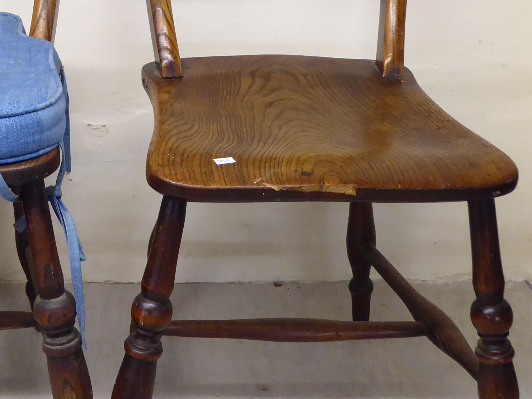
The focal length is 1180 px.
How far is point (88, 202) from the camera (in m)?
1.780
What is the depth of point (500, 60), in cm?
170.9
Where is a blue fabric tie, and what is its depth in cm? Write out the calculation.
Location: (59, 212)
Edge pixels: (61, 69), (84, 346)
Size in pixels = √((84 - 61)² + (346 - 69)²) = 278 px
Real size ≈ 29.6 cm
Depth = focal length × real size / size in pixels = 1180 × 29.6 / 278 = 125.6 cm
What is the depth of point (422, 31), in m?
1.687
